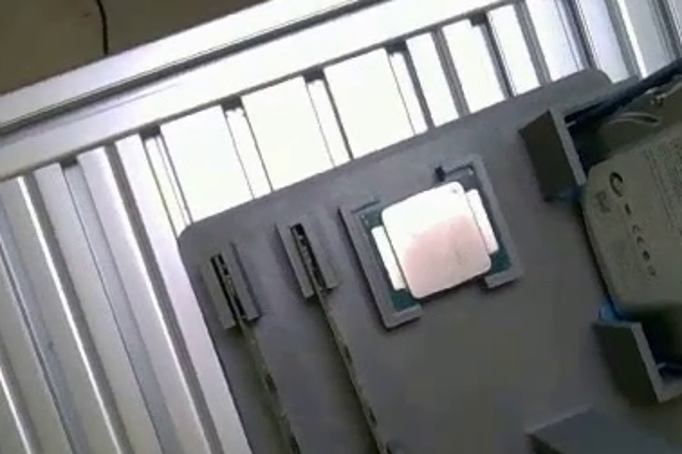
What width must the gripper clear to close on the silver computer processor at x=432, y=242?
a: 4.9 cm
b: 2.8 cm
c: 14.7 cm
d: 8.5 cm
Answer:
a
